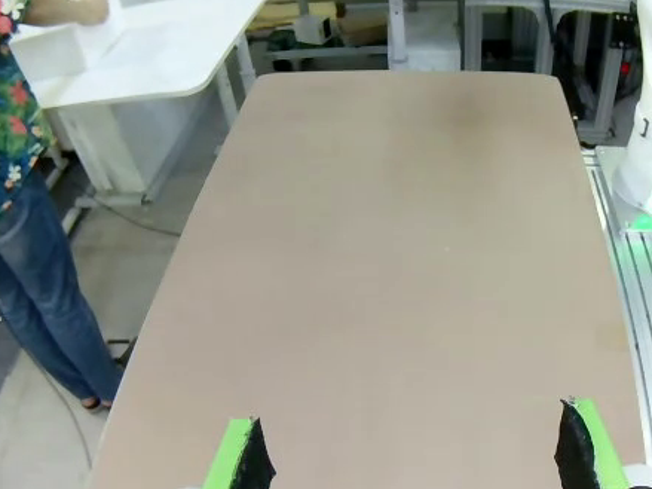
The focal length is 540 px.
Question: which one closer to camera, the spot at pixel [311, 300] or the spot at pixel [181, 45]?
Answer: Looks like the spot at pixel [311, 300].

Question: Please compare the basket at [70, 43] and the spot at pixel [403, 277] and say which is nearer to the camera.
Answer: The spot at pixel [403, 277], it seems.

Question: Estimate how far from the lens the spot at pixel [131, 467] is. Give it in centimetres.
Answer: I'd say 54.3 cm.

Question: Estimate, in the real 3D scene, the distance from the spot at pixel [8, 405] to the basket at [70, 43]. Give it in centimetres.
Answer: roughly 129.7 cm

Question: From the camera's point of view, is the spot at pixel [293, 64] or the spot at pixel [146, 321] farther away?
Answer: Farther: the spot at pixel [293, 64]

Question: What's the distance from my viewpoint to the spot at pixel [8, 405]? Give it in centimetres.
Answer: Roughly 170.0 cm.

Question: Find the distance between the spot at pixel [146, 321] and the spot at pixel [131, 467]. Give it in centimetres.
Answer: It comes to 20.4 cm.

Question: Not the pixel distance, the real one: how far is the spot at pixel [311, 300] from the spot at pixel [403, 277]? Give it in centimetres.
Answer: Estimated: 12.0 cm.

